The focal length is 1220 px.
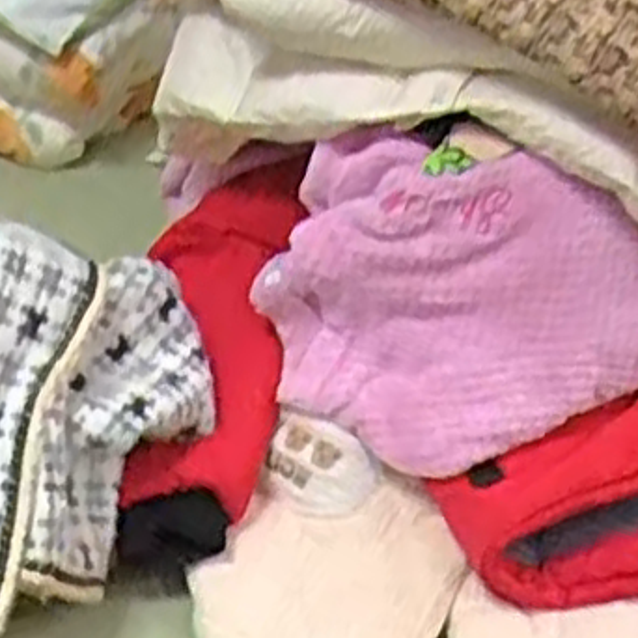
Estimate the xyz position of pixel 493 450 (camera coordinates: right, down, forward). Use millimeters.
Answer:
(128, 97, 892)

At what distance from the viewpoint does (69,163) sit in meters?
1.412

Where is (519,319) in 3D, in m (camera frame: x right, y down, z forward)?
(0.145, 0.001, 0.880)

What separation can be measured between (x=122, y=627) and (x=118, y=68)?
73.4 centimetres

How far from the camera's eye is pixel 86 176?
1.417 meters

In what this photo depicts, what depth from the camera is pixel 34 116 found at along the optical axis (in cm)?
136.2

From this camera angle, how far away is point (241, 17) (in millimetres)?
967

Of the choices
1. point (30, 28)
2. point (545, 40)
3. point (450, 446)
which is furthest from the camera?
point (30, 28)

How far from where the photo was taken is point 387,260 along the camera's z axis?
87.6cm

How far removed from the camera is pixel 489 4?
0.816m

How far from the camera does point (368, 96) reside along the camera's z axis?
2.985ft

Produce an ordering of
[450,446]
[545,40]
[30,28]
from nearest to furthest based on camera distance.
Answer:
[545,40] → [450,446] → [30,28]

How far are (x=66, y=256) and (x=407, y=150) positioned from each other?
0.858 ft

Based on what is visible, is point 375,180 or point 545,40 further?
point 375,180

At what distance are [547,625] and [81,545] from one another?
332 mm

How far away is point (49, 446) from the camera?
82.2 centimetres

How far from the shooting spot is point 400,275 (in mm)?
877

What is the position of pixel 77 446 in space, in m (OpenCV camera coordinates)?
(-0.167, 0.089, 0.856)

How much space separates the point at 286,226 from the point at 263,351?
0.102 m

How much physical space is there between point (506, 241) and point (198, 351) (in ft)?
0.820

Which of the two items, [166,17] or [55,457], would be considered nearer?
[55,457]

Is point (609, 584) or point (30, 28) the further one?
point (30, 28)

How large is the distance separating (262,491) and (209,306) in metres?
0.159
